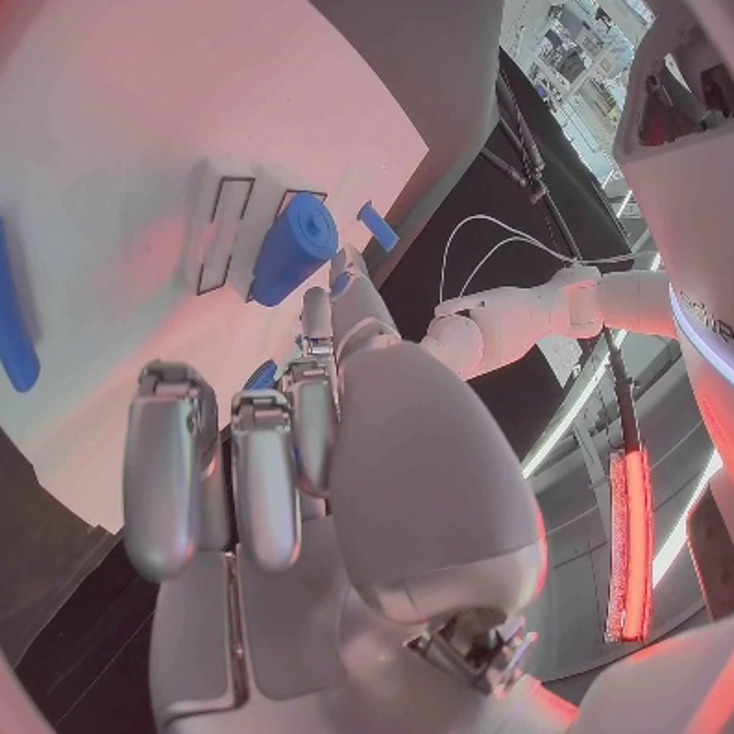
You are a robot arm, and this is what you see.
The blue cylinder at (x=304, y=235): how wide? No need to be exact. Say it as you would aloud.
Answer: Thirty millimetres.
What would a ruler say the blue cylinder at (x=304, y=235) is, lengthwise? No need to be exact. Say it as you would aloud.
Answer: Sixty-one millimetres.
